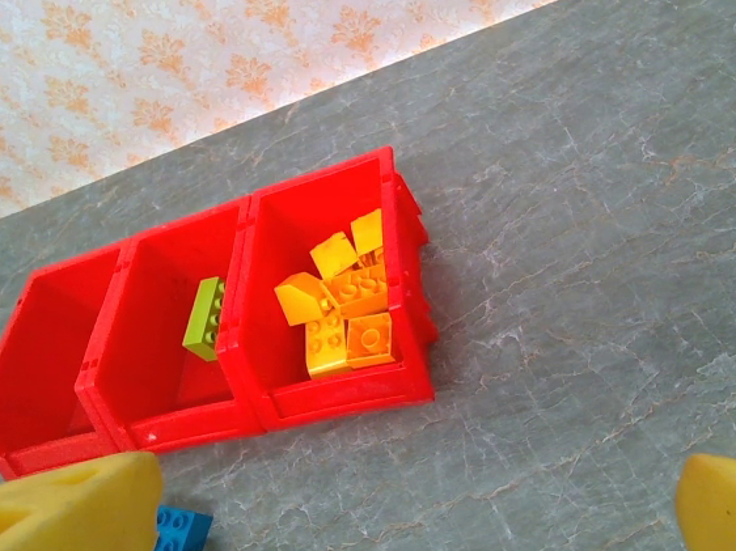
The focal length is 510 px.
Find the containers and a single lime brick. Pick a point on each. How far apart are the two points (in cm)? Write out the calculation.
Containers: pixel (321, 397), depth ≈ 32.9 cm
Single lime brick: pixel (206, 317), depth ≈ 41.5 cm
Difference in the image plane ≈ 12.0 cm
Depth difference = 41.5 - 32.9 = 8.6 cm
Distance = √(difference in the image plane² + depth difference²) = √(12.0² + 8.6²) = 14.8 cm
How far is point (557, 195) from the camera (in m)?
0.40
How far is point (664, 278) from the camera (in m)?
0.33
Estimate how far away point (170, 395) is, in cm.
41.7
